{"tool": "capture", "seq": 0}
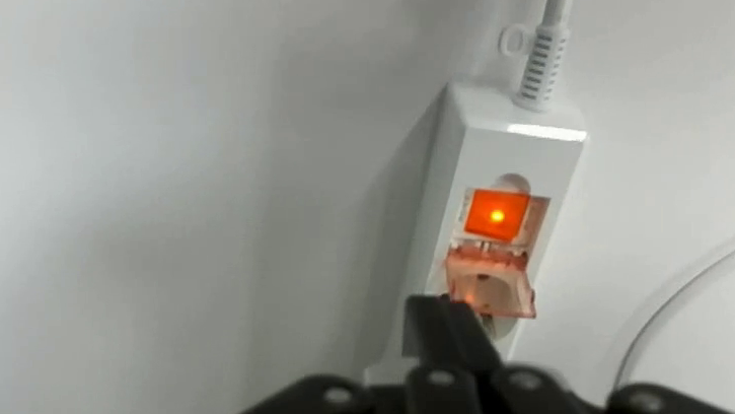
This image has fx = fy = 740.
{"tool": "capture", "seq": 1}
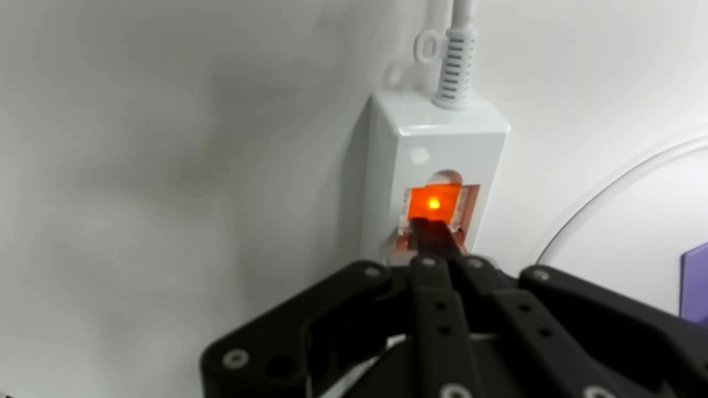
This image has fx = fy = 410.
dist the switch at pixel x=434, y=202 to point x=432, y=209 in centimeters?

0.4 cm.

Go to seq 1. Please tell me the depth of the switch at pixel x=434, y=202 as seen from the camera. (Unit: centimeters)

17.4 cm.

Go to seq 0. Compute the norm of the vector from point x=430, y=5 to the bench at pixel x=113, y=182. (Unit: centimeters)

15.2 cm.

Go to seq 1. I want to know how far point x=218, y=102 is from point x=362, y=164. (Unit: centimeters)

7.2 cm.

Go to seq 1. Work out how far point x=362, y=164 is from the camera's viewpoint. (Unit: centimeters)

20.0 cm.

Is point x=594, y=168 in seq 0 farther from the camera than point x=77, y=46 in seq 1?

Yes.

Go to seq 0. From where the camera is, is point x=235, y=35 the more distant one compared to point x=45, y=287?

No.

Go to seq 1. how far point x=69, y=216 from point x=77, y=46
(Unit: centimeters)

8.2 cm.

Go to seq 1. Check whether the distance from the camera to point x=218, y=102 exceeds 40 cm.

No.

